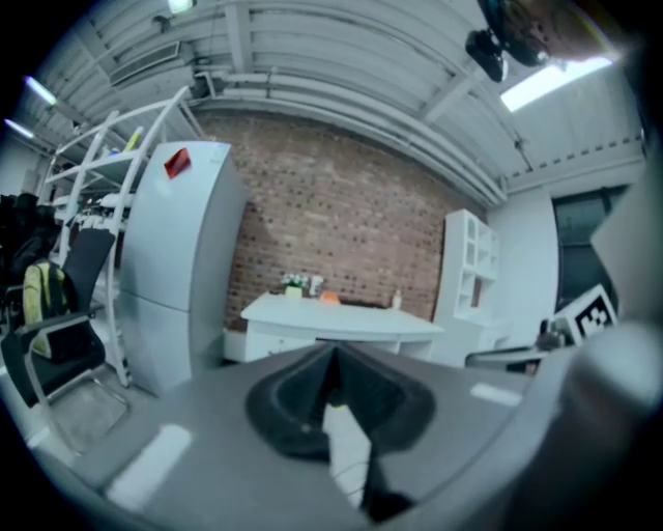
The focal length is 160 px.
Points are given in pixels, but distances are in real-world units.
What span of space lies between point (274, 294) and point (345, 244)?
2.331ft

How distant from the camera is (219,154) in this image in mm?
553

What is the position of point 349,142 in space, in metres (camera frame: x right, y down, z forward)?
(0.172, -1.253, 1.341)

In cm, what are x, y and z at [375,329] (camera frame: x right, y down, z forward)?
(22.1, 32.8, 75.8)

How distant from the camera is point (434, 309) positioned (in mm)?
1609

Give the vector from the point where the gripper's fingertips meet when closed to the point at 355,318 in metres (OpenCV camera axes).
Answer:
(0.128, 0.260, 0.774)

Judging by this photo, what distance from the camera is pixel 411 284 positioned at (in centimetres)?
151.2

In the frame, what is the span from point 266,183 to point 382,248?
117.8 cm

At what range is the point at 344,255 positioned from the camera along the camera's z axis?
132.9 centimetres

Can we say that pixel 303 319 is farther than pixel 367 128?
No

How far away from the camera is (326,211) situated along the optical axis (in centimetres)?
128.6

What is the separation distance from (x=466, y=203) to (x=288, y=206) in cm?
244.8

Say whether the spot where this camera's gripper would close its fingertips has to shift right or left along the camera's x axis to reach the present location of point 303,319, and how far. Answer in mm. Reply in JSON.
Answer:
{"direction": "left", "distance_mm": 148}

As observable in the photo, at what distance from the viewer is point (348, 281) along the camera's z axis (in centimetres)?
133.9

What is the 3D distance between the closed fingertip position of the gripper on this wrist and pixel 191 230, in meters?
0.791

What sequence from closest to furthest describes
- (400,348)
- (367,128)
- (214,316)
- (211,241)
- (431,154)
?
1. (211,241)
2. (214,316)
3. (400,348)
4. (367,128)
5. (431,154)

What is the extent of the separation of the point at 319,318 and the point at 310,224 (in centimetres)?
78.8

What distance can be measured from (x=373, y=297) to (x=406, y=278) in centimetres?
41.7

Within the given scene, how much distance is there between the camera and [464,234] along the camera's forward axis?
132.2cm

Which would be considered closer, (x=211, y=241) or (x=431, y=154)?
(x=211, y=241)

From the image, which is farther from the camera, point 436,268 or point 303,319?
point 436,268

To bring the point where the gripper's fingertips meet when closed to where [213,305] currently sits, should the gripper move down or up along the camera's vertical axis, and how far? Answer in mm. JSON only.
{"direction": "down", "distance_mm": 198}

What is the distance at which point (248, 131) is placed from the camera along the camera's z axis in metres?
1.089

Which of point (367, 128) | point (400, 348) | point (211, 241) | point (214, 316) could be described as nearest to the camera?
point (211, 241)

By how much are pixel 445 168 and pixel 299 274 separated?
211.5cm

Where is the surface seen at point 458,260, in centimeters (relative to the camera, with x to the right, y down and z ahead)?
(130.3, -5.1, 136.4)

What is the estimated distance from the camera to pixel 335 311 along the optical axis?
3.207 feet
